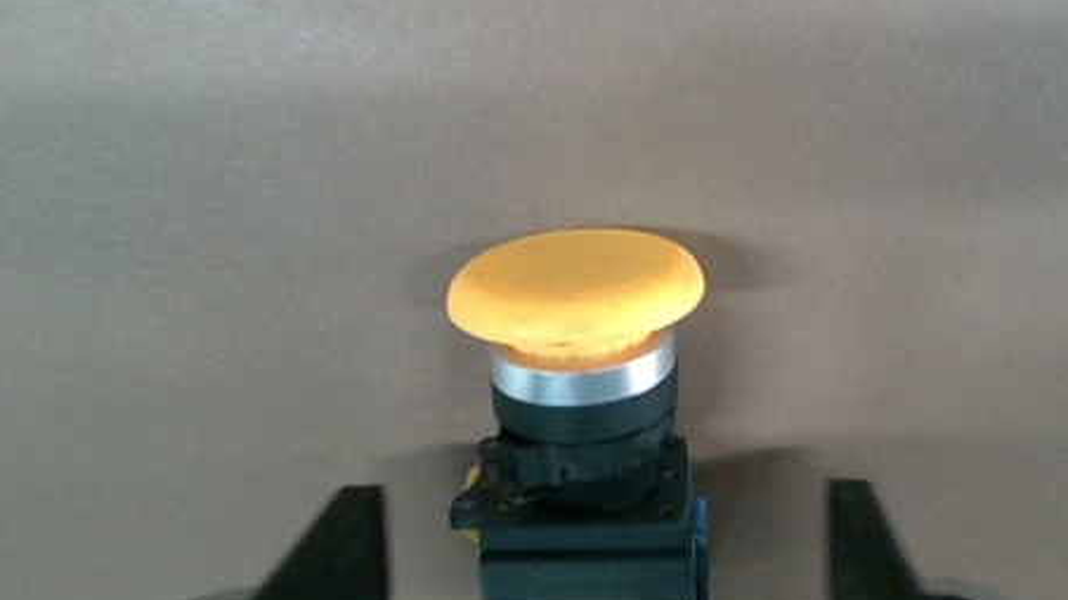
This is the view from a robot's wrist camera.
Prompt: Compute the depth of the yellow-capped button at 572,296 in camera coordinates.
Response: 13.6 centimeters

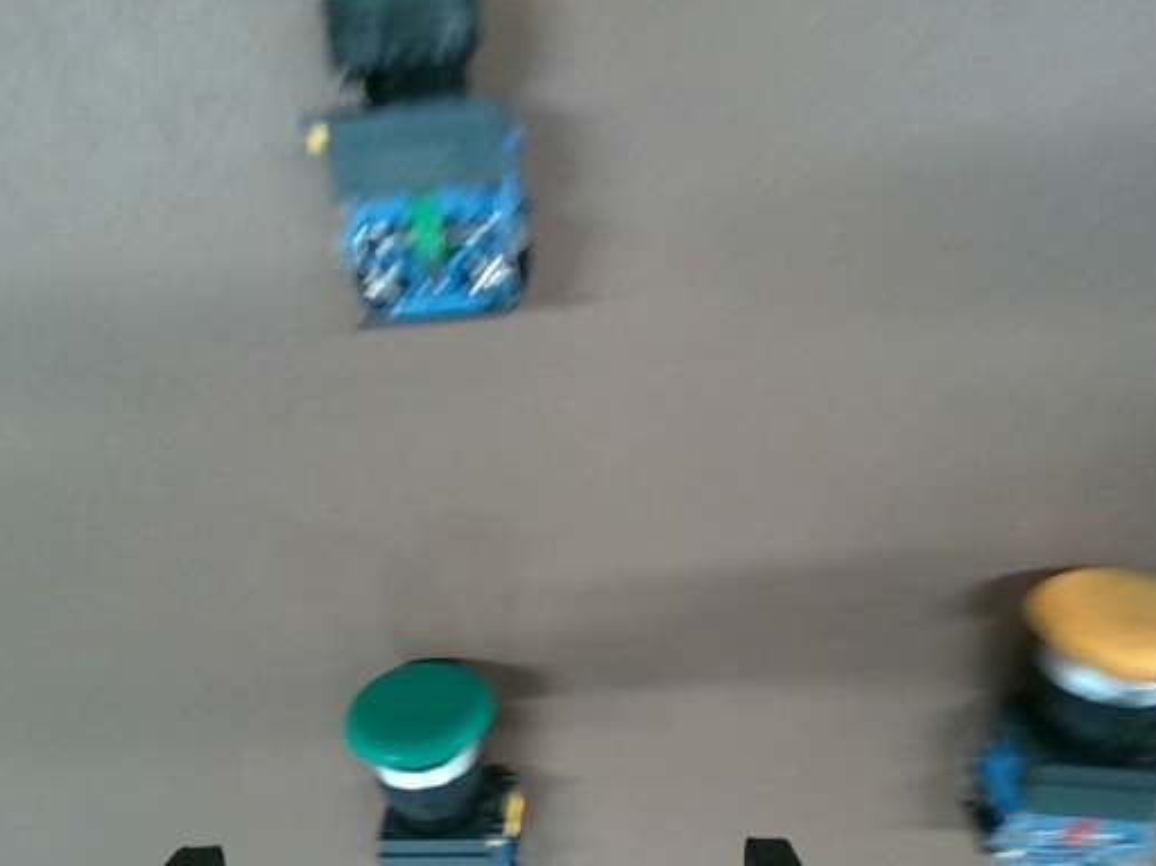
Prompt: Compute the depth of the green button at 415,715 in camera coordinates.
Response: 22.9 centimeters

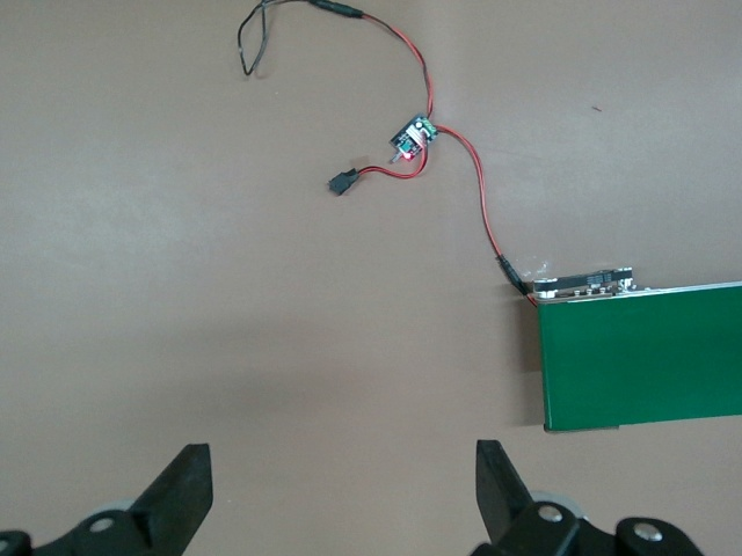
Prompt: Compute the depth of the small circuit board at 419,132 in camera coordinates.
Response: 54.4 centimeters

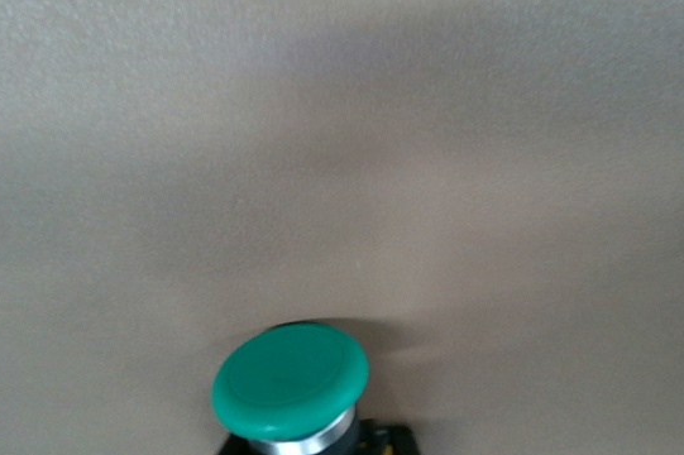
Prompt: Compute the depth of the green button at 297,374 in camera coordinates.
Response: 12.0 centimeters

